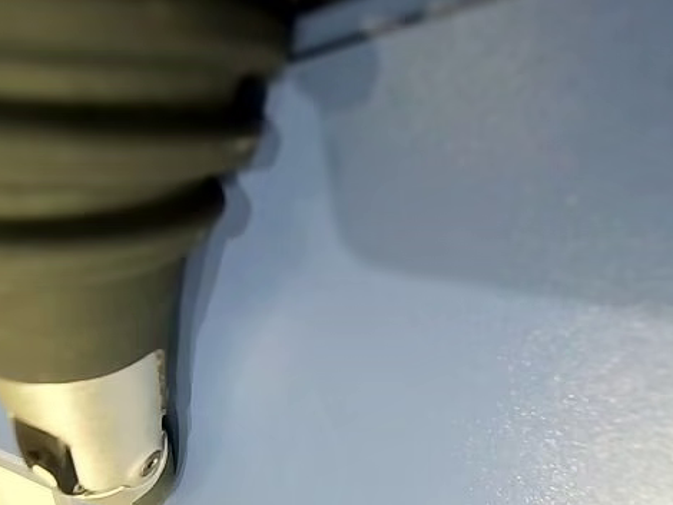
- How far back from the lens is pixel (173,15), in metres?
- 0.064 m
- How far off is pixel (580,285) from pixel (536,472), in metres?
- 0.041 m
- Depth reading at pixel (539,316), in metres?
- 0.088 m
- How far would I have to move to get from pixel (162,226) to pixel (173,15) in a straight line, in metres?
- 0.032 m
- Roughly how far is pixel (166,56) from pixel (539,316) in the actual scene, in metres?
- 0.077 m
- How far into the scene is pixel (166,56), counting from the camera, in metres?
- 0.064 m
